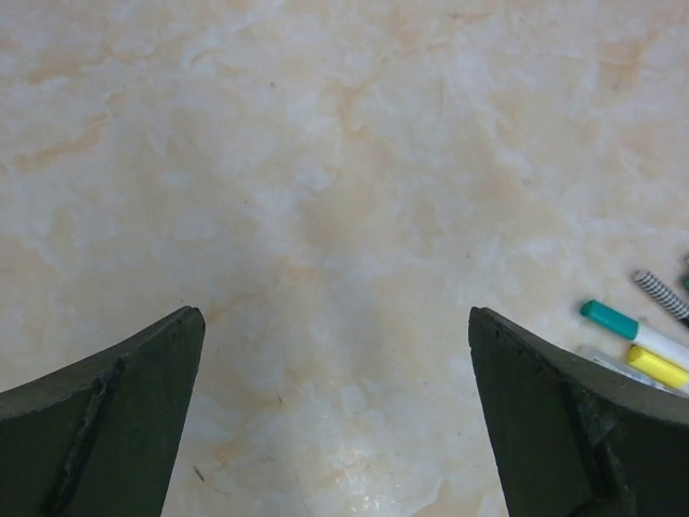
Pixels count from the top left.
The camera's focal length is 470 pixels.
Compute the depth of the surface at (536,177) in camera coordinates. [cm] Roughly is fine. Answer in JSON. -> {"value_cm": 30}
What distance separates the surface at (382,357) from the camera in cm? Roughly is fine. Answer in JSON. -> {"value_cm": 26}
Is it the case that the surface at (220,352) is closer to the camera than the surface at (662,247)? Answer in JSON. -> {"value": true}
